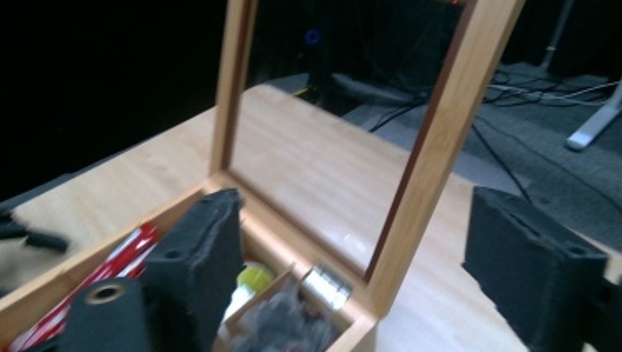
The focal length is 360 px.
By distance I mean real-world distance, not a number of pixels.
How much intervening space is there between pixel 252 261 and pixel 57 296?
0.544ft

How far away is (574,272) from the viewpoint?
6.3 centimetres

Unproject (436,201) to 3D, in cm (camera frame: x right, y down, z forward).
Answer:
(7.7, 1.5, 21.9)

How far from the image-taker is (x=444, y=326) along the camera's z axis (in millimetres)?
317

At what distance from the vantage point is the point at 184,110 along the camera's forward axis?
1.648m

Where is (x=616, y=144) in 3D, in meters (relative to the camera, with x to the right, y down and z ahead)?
(1.230, -0.128, 1.413)

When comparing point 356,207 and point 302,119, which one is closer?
point 356,207

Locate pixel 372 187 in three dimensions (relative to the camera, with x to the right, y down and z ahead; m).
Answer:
(0.045, 0.009, 0.265)

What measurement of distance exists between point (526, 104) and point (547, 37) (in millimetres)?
447

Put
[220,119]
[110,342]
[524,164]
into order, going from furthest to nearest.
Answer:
[524,164] → [220,119] → [110,342]

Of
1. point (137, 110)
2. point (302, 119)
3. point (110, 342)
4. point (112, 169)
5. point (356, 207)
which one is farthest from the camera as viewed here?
point (137, 110)

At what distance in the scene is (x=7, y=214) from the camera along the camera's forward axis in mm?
390

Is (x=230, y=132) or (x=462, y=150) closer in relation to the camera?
(x=230, y=132)

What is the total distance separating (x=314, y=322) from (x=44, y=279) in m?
0.227

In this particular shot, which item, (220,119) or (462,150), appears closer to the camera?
(220,119)

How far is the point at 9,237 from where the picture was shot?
0.386 m

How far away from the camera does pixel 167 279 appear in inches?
2.61

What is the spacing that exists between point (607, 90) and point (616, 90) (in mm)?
168

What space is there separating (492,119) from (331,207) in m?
1.570

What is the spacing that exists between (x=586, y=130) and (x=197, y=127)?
5.107ft

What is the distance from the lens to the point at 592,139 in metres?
1.412

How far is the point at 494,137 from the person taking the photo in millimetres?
1512

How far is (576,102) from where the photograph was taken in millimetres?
1642
